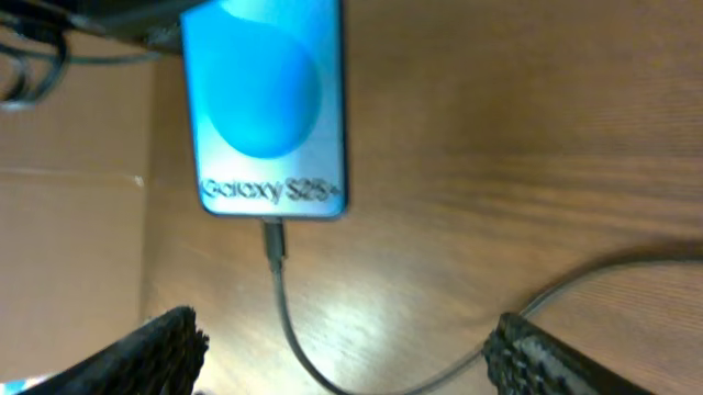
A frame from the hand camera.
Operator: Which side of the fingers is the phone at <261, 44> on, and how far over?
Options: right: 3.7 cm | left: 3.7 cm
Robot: left: 3.7 cm
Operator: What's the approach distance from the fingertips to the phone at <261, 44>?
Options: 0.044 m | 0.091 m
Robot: 0.091 m
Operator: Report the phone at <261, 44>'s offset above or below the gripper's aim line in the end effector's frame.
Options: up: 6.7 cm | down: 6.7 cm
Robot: up: 6.7 cm
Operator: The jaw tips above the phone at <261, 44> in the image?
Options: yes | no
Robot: no
